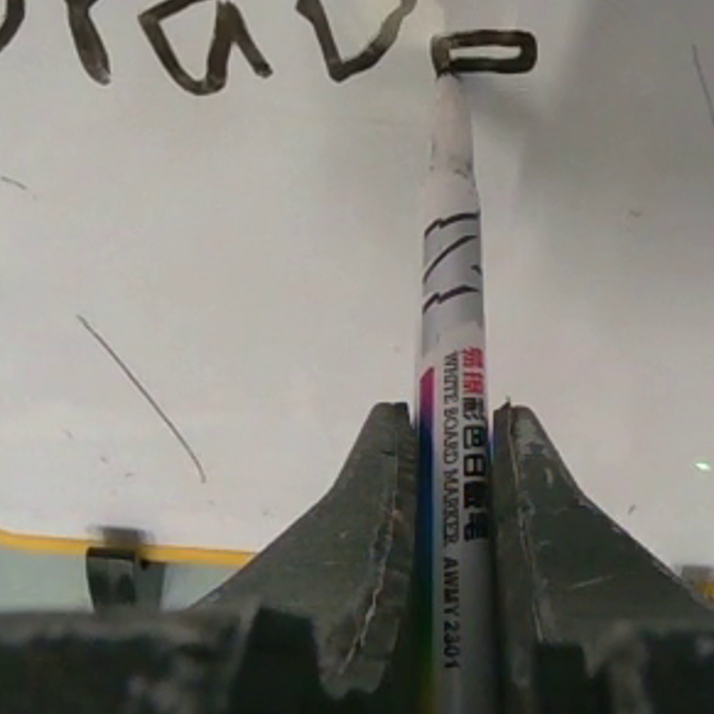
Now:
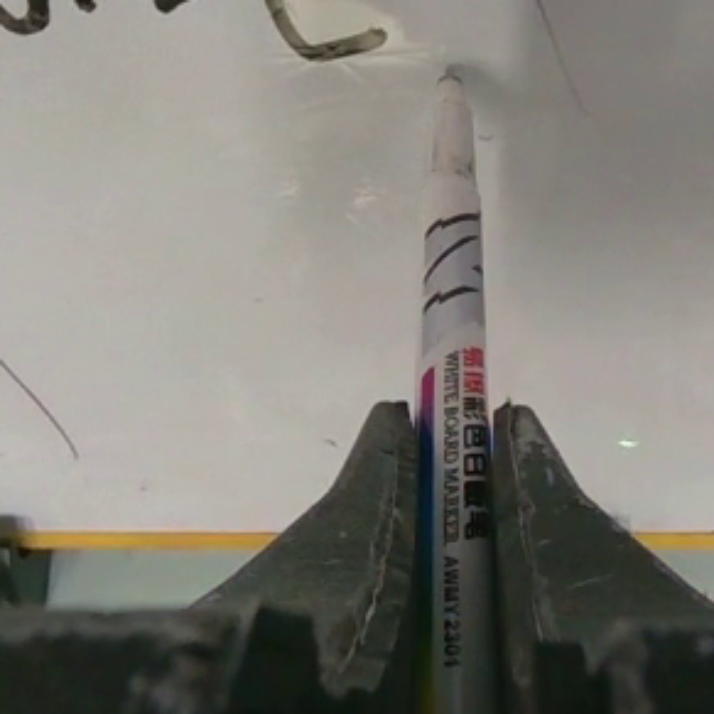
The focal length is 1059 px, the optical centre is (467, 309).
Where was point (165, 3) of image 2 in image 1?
[339, 73]
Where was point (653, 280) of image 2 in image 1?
out of view
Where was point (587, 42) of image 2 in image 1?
out of view
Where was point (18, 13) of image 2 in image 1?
[196, 75]
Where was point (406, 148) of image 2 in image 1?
[556, 217]
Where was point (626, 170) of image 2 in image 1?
out of view
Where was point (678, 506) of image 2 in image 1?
out of view
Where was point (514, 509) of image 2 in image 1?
on the gripper
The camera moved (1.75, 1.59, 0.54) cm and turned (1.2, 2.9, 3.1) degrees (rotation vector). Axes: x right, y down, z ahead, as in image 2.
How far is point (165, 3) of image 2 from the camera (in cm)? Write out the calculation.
In image 1: (339, 73)
Lens distortion: small
With the camera's turn undone = (339, 73) rotated by (-1.2, -2.9, -3.1) degrees = (273, 103)
Shift in x = 273 - 165 = 108 px
Pixels from centre = 273 - 467 = -194 px
Depth = (focal length * move right - pixels from centre * move ahead) / shift = (1059 * 1.75 - (-194) * 0.54) / 108 = (1853.25 - (-104.76)) / 108 = 1958.01 / 108 = 18.1 cm
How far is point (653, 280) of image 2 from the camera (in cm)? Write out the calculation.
In image 1: out of view, so can't triangulate
Estimated depth: about 21.6 cm
